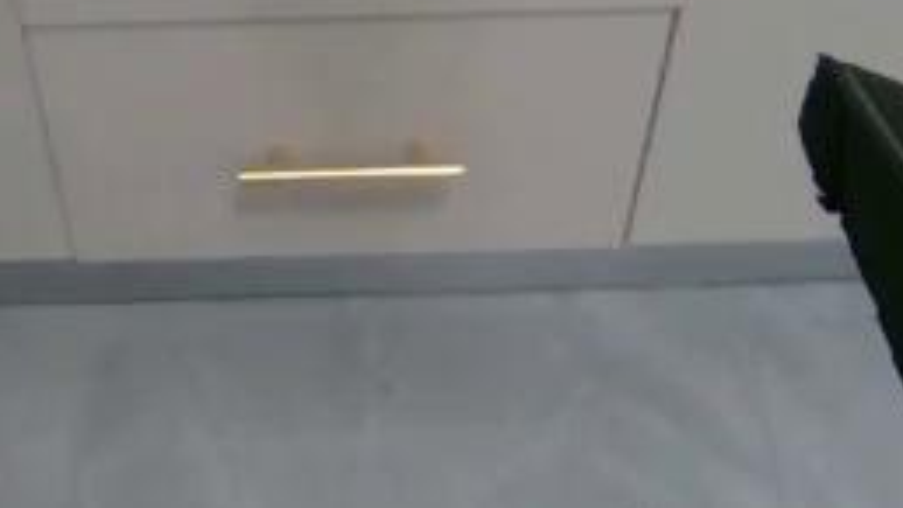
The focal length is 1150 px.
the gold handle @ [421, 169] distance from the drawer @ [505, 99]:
8 cm
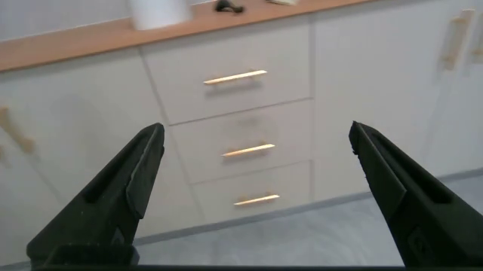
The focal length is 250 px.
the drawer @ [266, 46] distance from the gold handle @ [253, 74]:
7 cm
